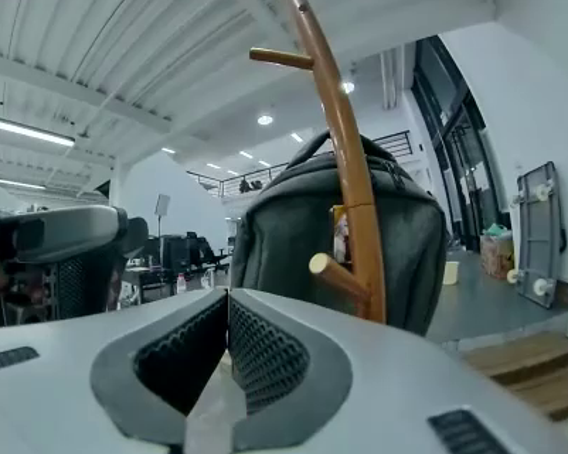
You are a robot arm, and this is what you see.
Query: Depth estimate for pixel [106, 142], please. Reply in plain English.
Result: Approximately 98.9 inches.
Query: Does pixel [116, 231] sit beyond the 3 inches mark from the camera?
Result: yes
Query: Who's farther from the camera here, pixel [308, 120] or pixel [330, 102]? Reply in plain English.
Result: Pixel [308, 120] is deeper.
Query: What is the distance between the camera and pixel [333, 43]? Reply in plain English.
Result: It's 59.1 inches away.
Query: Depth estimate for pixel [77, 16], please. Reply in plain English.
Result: Somewhere near 24.2 inches.
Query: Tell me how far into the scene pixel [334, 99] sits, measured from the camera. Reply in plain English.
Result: The depth is 8.8 inches.
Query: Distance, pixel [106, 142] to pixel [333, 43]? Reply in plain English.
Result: Straight line: 138.3 inches.
